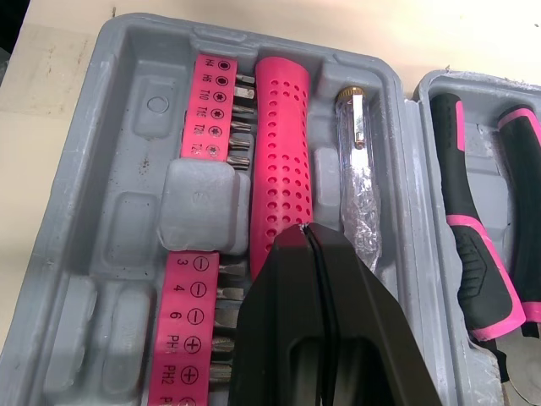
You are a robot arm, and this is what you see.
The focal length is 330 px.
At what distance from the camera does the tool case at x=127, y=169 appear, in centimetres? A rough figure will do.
12 centimetres
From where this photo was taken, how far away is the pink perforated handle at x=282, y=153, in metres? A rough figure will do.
0.12 metres
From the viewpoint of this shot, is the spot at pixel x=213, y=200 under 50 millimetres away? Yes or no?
no
